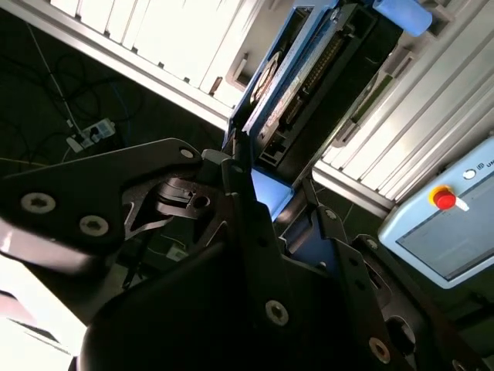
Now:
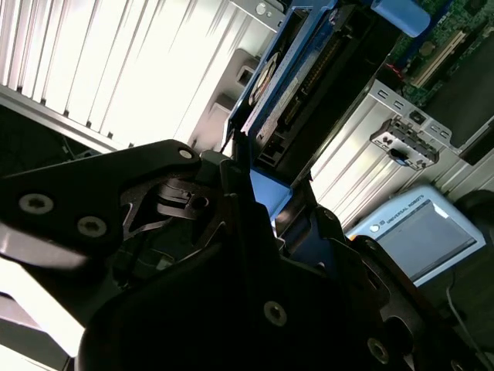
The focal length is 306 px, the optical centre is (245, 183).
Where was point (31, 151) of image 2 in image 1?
[32, 126]
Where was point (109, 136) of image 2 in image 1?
[134, 50]
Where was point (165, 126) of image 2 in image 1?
[208, 33]
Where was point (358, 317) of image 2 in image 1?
on the gripper
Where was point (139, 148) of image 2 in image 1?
on the gripper
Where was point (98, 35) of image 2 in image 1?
out of view
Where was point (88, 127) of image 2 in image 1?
[106, 36]
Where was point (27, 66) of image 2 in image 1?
out of view
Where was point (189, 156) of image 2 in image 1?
on the gripper
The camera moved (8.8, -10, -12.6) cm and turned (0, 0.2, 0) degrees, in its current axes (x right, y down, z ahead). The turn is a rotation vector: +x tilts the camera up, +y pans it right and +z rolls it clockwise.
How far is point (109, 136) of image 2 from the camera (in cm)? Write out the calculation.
Match in image 1: (134, 50)
Lens distortion: small
Without the rotation = (134, 50) rotated by (0, -0.2, 0) degrees = (133, 50)
Disparity in y = 50 − 136 = -86 px
Pixels from centre = 50 − 183 = -133 px
Depth = (focal length × move down − pixels from centre × move ahead) / disparity = (306 × (-10) − (-133) × (-12.6)) / (-86) = (-3060 − 1675.8) / (-86) = -4735.8 / (-86) = 55.1 cm
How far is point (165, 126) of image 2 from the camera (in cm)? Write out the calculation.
Match in image 1: (208, 33)
Lens distortion: small
Without the rotation = (208, 33) rotated by (0, -0.2, 0) degrees = (207, 33)
Disparity in y = 33 − 126 = -93 px
Pixels from centre = 33 − 183 = -150 px
Depth = (focal length × move down − pixels from centre × move ahead) / disparity = (306 × (-10) − (-150) × (-12.6)) / (-93) = (-3060 − 1890) / (-93) = -4950 / (-93) = 53.2 cm
